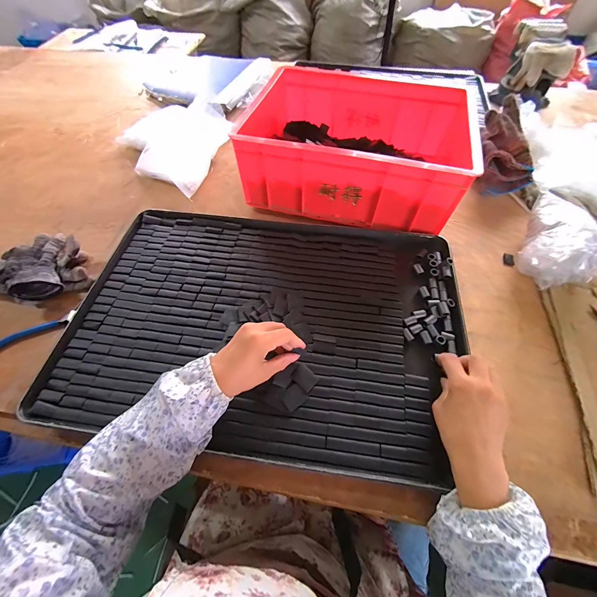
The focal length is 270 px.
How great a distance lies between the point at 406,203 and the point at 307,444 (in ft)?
1.36

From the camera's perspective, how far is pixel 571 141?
0.68m

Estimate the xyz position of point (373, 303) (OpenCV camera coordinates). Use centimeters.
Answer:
(12.0, 0.8, 44.2)

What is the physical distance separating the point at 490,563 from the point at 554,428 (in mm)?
199

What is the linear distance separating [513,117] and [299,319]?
2.033 ft

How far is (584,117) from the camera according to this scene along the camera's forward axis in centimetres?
75.7

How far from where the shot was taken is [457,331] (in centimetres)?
41.5

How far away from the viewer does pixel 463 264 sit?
1.641 ft

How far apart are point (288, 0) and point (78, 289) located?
2300mm

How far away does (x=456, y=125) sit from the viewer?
0.58 metres

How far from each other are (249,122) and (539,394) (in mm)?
630

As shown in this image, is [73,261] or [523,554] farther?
[73,261]

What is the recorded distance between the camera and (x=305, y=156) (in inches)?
17.74

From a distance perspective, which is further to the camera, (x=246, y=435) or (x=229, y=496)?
(x=229, y=496)

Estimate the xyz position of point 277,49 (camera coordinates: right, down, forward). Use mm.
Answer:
(-144, -1706, 1883)

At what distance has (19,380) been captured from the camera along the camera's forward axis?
39.9 centimetres

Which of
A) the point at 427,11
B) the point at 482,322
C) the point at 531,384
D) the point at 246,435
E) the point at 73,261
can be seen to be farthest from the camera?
the point at 427,11

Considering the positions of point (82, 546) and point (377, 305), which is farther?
point (377, 305)

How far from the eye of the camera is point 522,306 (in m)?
0.45

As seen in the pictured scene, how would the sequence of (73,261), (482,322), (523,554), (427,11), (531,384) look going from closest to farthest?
(523,554), (531,384), (482,322), (73,261), (427,11)

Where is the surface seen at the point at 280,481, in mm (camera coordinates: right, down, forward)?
(-22, 230, 345)

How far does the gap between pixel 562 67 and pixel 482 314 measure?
77.1cm

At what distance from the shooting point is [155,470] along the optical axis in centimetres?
30.4
